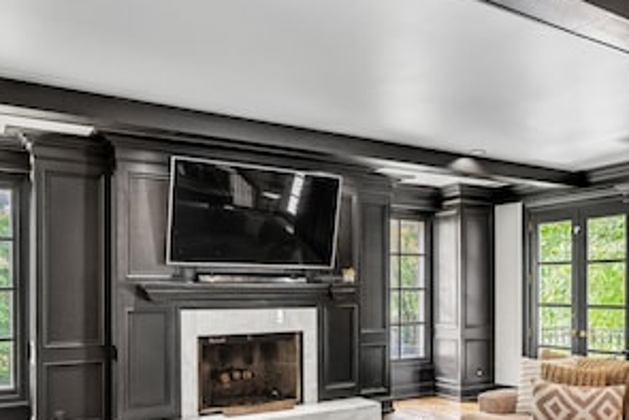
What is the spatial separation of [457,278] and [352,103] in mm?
3874

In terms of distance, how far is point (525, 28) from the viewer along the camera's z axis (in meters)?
3.07

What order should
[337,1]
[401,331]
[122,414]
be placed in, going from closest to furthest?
[337,1]
[122,414]
[401,331]

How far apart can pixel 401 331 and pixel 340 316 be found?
167 cm

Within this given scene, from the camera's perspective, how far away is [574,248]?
22.5 feet

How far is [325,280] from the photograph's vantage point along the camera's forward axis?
20.6 feet

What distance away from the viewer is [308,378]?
607 centimetres

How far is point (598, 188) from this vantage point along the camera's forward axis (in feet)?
21.5

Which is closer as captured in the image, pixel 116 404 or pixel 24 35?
pixel 24 35

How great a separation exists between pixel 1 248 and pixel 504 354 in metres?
5.32

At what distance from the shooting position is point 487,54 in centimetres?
344

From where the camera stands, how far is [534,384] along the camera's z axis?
4.42 metres

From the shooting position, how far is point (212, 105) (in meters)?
4.76

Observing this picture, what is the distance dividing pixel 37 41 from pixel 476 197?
5369 mm

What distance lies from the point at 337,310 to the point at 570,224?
2.75 m

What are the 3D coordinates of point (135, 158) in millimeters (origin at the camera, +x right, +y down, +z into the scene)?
(-1375, -374, 5609)

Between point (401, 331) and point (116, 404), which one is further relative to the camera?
point (401, 331)

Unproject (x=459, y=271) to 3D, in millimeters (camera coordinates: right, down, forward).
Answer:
(1748, 743, 7702)

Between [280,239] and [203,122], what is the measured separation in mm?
1439

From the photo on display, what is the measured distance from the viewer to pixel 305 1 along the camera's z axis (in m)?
2.95

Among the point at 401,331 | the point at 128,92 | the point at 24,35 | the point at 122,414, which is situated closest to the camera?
the point at 24,35

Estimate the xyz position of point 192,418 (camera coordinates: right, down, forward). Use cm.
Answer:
(-98, 173, 547)

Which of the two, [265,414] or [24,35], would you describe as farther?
[265,414]
